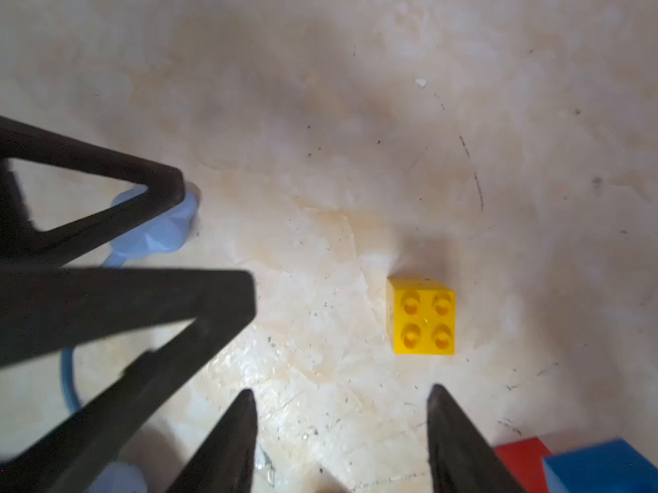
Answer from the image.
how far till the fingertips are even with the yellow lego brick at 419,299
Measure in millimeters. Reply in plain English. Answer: 76 mm along the approach axis.
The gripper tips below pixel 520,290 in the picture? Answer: Yes.
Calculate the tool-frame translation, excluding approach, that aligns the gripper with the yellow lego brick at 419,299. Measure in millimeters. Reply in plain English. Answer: It's 42 mm right and 22 mm down.
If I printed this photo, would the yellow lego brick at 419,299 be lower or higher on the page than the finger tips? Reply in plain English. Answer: The yellow lego brick at 419,299 is higher in the photo.
